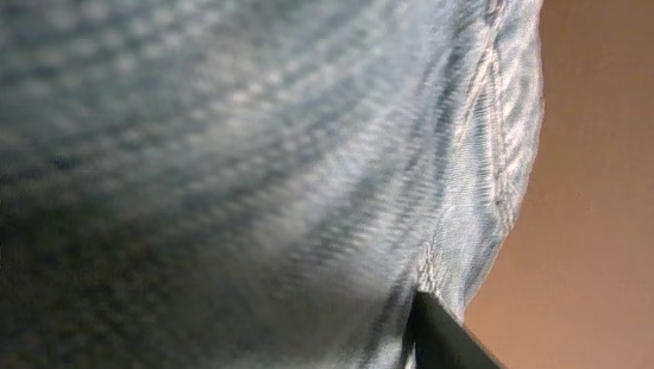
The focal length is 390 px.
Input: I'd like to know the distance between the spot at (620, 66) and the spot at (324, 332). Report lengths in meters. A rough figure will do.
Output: 0.31 meters
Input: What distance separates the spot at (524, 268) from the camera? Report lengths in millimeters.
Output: 391 millimeters
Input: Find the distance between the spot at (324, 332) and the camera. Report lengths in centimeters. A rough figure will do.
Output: 8 centimeters
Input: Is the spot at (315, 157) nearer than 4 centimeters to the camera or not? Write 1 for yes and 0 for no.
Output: 0
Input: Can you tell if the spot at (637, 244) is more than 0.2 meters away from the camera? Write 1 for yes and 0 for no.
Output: 1
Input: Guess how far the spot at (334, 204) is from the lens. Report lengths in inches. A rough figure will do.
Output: 3 inches
